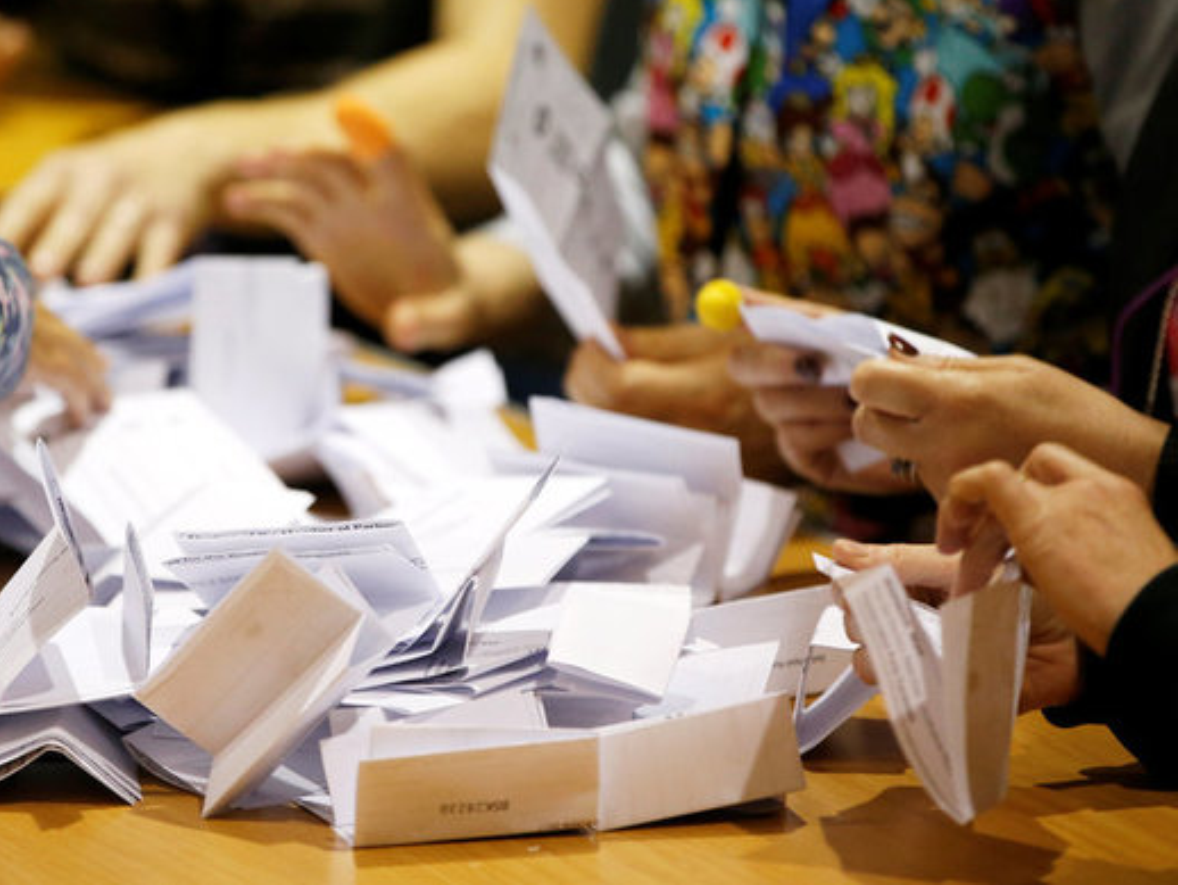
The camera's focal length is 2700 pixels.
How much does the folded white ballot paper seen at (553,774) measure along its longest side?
About 190 mm.
